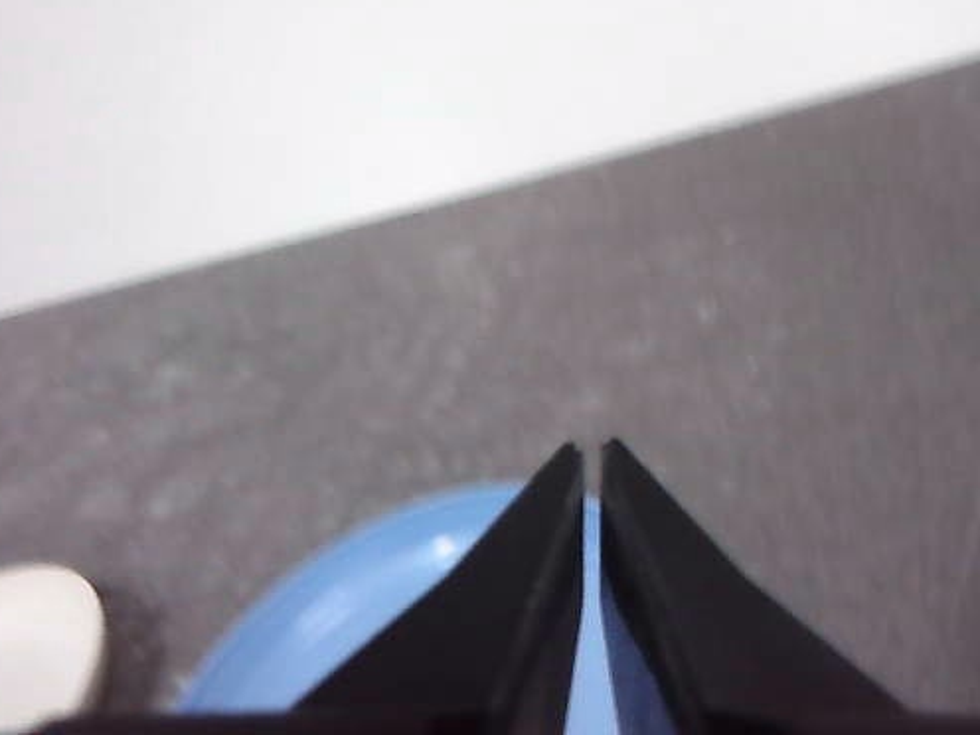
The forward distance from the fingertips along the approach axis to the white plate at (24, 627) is 22.2 centimeters.
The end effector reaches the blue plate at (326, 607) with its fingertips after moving 10.9 centimeters to the left, 19.9 centimeters down and 19.1 centimeters forward.
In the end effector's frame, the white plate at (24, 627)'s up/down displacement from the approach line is 24.0 centimeters down.
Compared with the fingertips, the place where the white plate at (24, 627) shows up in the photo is lower.
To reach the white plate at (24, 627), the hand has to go left.
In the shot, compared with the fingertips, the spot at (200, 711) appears lower.
